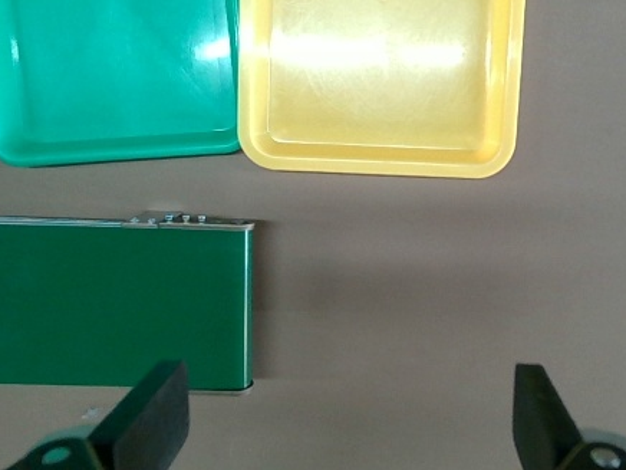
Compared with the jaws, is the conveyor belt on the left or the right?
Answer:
Left
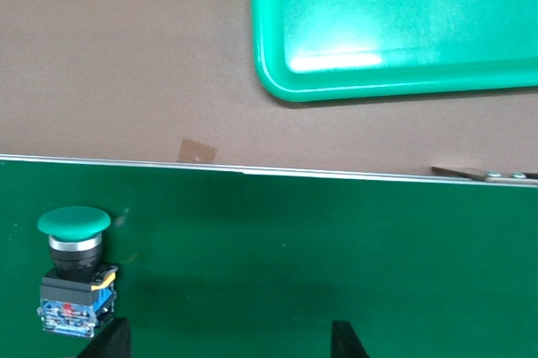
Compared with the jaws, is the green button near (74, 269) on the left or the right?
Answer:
Left
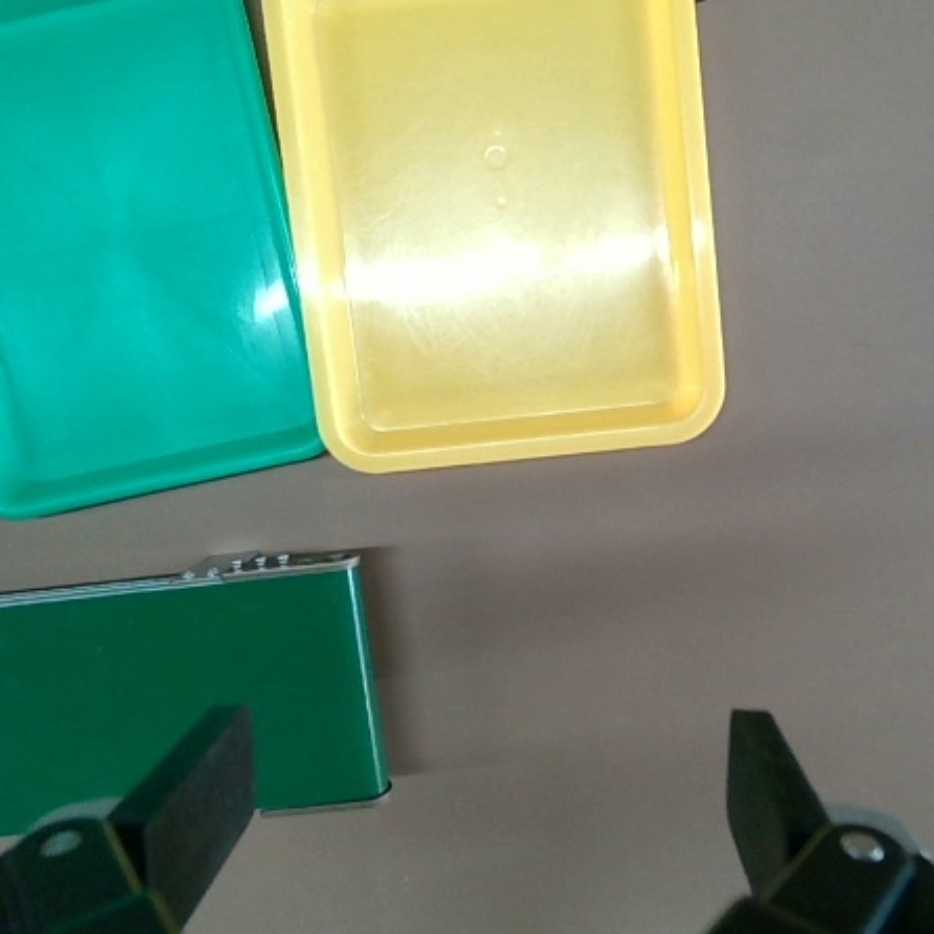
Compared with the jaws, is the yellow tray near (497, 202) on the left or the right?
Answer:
Left
